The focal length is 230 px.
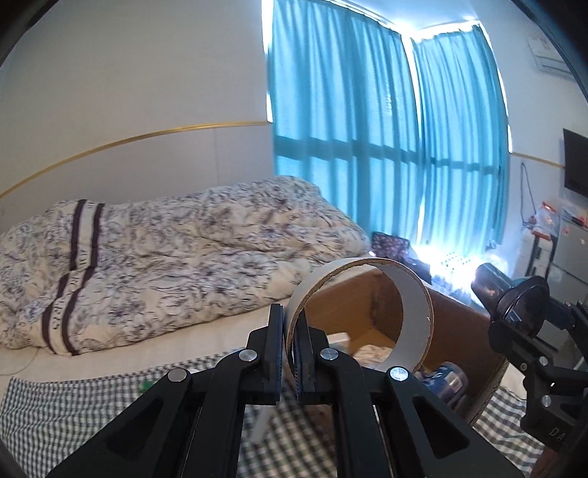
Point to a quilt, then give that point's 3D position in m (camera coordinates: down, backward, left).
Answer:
(164, 251), at (0.035, -0.673, 0.429)

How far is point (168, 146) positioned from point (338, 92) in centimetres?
121.1

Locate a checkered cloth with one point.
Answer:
(72, 413)

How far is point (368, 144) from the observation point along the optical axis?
166.1 centimetres

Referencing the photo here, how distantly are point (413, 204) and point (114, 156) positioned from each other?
2.449 m

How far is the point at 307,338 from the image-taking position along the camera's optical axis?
8.7 centimetres

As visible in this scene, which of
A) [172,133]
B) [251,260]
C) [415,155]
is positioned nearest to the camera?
[251,260]

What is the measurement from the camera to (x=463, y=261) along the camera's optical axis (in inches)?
59.07

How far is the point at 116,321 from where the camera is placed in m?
0.389

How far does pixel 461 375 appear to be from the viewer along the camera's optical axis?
0.641 ft

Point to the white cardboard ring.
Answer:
[358,313]

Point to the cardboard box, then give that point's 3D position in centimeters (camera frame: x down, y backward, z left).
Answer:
(453, 332), at (13.9, -26.8, -24.9)

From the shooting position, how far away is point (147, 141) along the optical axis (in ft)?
3.104

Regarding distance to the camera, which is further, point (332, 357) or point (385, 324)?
point (385, 324)

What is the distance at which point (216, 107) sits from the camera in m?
1.064

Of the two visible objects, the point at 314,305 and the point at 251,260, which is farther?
the point at 251,260

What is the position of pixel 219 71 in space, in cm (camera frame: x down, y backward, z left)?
(-96.5, -99.4, 41.0)

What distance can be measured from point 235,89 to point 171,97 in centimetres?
36.5

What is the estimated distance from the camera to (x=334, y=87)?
1.380 metres

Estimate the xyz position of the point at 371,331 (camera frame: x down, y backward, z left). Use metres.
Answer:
(0.187, -0.423, -0.160)

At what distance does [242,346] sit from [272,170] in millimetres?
1091
